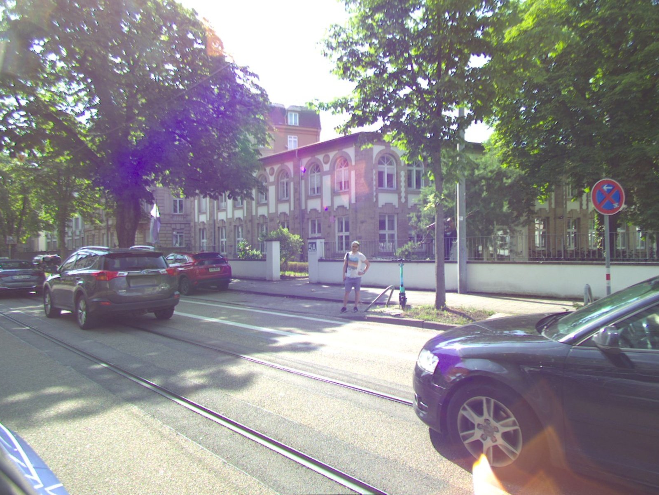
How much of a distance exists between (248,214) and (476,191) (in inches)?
724

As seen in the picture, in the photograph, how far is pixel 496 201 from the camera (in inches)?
697

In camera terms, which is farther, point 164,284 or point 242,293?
point 242,293

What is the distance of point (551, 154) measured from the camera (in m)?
19.2

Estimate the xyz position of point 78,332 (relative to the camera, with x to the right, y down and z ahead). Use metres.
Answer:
(-4.91, 1.62, 8.29)

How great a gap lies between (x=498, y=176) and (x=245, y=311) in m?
12.8

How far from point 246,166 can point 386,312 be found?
10435mm

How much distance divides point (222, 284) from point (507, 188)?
1282 cm

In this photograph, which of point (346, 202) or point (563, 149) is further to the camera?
point (346, 202)

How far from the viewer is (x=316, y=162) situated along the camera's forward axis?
86.7 ft

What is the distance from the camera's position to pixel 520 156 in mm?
18637

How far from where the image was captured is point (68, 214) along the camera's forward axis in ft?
98.7

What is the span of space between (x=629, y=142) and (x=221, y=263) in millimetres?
17049

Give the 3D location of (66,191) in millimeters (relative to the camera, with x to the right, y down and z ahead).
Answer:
(-18127, -3749, 29103)

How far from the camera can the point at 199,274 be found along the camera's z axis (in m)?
15.6

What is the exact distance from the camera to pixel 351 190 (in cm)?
2430

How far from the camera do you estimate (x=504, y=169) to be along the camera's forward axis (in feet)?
58.7

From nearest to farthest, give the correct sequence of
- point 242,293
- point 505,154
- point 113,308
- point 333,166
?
1. point 113,308
2. point 242,293
3. point 505,154
4. point 333,166

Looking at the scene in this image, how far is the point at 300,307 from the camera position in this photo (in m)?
11.9

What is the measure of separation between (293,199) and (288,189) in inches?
52.7

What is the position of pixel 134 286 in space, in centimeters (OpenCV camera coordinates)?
(-384, 75, 828)

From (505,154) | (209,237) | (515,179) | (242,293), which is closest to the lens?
(242,293)

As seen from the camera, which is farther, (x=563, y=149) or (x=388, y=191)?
(x=388, y=191)
